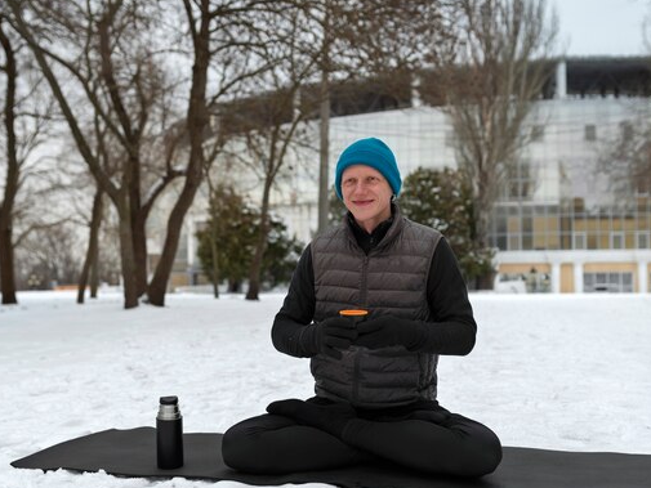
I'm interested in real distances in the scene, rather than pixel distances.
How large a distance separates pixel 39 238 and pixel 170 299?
3543 centimetres

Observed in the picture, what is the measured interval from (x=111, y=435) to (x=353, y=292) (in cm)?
194

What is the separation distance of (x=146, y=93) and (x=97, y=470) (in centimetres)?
1805

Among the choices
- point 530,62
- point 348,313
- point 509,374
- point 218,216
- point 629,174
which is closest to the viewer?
point 348,313

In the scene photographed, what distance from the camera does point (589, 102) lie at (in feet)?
169

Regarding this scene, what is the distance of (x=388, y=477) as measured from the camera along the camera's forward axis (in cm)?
344

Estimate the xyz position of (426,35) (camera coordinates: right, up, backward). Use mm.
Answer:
(1545, 3207, -11315)

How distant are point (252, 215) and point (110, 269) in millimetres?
33848

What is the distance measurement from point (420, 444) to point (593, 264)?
169 feet

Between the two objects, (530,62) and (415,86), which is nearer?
(415,86)

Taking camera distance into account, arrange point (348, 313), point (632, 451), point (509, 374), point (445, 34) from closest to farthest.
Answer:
point (348, 313) < point (632, 451) < point (509, 374) < point (445, 34)

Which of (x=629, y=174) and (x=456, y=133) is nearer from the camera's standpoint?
(x=629, y=174)

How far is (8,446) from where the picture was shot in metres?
4.35

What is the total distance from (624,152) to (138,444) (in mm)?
21485

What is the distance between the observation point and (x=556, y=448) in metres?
4.19

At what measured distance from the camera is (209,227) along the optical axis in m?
32.8

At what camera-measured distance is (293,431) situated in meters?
3.56

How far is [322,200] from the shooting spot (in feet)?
66.1

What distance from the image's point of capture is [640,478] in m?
3.42

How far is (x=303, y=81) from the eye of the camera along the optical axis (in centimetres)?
1862

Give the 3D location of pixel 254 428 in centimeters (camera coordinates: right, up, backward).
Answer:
(-35, -92, -365)

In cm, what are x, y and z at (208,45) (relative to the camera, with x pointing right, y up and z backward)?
(-249, 421, -1564)

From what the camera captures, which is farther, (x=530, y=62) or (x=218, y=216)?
(x=530, y=62)
